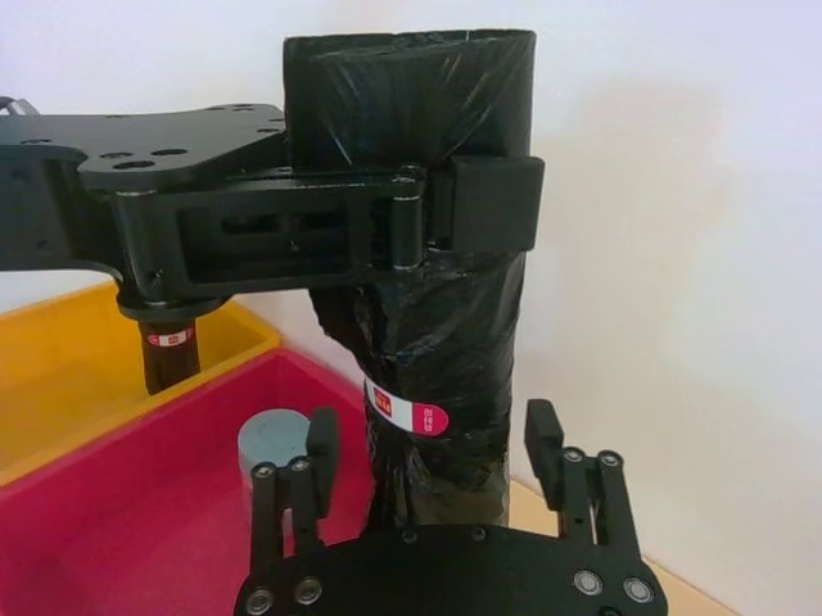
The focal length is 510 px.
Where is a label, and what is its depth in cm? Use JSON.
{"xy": [418, 417], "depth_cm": 12.5}
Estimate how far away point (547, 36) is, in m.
0.232
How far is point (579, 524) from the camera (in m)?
0.111
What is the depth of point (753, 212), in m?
0.208
